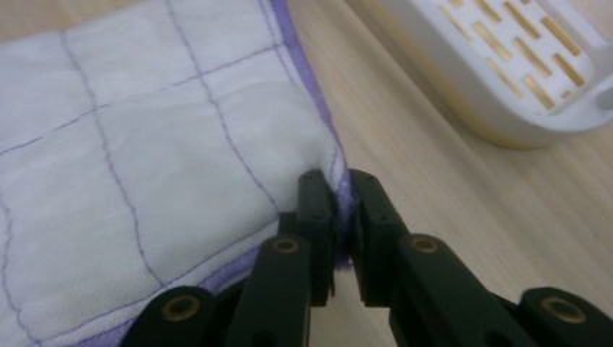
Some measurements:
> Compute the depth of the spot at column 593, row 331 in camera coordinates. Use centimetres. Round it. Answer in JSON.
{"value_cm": 5}
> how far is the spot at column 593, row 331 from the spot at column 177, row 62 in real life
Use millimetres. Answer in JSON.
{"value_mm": 148}
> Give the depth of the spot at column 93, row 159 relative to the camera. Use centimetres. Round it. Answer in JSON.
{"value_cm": 12}
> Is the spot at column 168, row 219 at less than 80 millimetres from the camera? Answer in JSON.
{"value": false}
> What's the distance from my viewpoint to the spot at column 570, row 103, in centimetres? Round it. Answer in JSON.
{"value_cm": 12}
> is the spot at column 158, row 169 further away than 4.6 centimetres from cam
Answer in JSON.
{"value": true}
